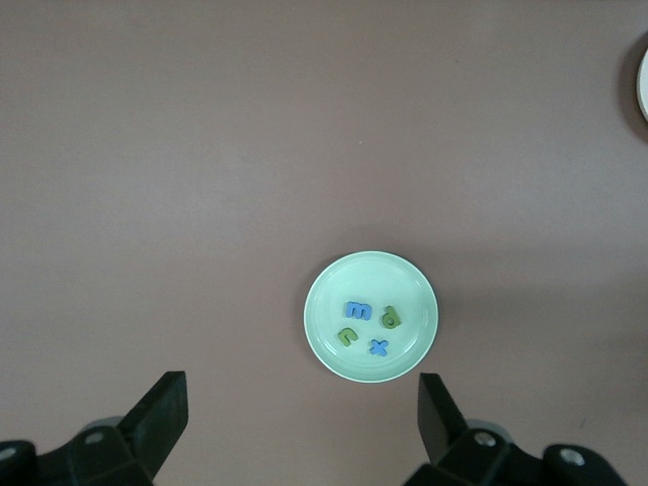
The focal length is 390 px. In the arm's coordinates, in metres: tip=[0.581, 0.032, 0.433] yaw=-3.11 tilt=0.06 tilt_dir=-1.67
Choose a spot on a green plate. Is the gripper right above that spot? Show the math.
Green plate: at (328, 294)
Where the gripper would land: (319, 280)
Gap right in the image: about 0.013 m
Gap up in the image: about -0.023 m
Image right, in the arm's axes = (cos(yaw), sin(yaw)) = (cos(-3.11), sin(-3.11)) = (-1.000, -0.032)
Image up, in the arm's axes = (-sin(yaw), cos(yaw)) = (0.032, -1.000)
Move = gap right * image right + gap up * image up = 0.013 * (-1.000, -0.032) + (-0.023) * (0.032, -1.000) = (-0.014, 0.023) m
New position = tip + move = (0.581, 0.032) + (-0.014, 0.023) = (0.567, 0.055) m
Distance to move = sqrt((-0.014)^2 + 0.023^2) = 0.027 m
Lined up (within 0.02 m)? 0.027 >= 0.02, so no
